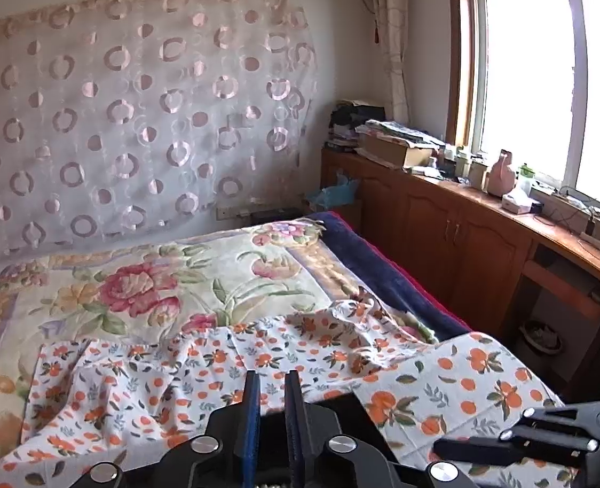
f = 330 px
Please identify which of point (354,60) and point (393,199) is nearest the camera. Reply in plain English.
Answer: Looks like point (393,199).
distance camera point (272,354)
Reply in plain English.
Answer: Point (272,354) sits about 0.73 m away.
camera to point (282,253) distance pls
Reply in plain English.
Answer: Roughly 1.20 m.
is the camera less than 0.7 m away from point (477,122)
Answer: Nope
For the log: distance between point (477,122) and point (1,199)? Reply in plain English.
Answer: Looks like 2.83 m.
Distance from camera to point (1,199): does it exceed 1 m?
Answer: Yep
